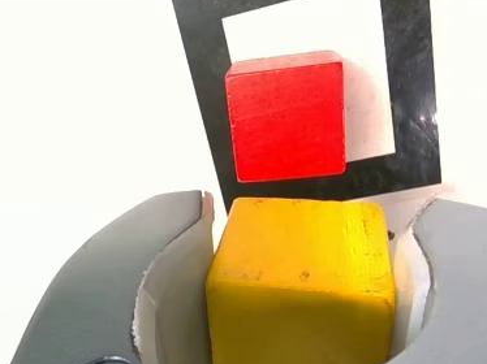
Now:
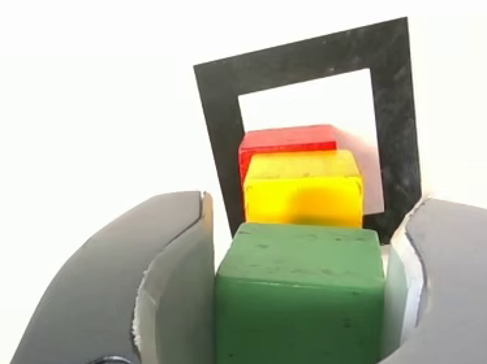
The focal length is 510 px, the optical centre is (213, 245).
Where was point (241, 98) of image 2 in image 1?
[226, 21]
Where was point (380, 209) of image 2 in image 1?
[391, 151]
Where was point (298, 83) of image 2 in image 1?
[293, 0]
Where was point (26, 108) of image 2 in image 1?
out of view
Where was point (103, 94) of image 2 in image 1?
[63, 22]
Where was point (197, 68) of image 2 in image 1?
out of view
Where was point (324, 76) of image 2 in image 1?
out of view
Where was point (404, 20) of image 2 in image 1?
out of view
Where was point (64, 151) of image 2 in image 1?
[22, 94]
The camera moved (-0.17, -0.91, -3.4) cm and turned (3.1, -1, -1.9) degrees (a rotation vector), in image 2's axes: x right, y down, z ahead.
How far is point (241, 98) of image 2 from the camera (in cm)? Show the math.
Match in image 1: (226, 21)
Lens distortion: small
Without the rotation = (226, 21) rotated by (-3.1, 1, 1.9) degrees = (241, 54)
Disparity in y = 54 − 98 = -44 px
Pixels from centre = 54 − 245 = -191 px
Depth = (focal length × move down − pixels from centre × move ahead) / disparity = (510 × (-0.91) − (-191) × (-3.4)) / (-44) = (-464.1 − 649.4) / (-44) = -1113.5 / (-44) = 25.3 cm
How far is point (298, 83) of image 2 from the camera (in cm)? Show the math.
Match in image 1: (293, 0)
Lens distortion: small
Without the rotation = (293, 0) rotated by (-3.1, 1, 1.9) degrees = (308, 35)
Disparity in y = 35 − 83 = -48 px
Pixels from centre = 35 − 245 = -210 px
Depth = (focal length × move down − pixels from centre × move ahead) / disparity = (510 × (-0.91) − (-210) × (-3.4)) / (-48) = (-464.1 − 714) / (-48) = -1178.1 / (-48) = 24.5 cm
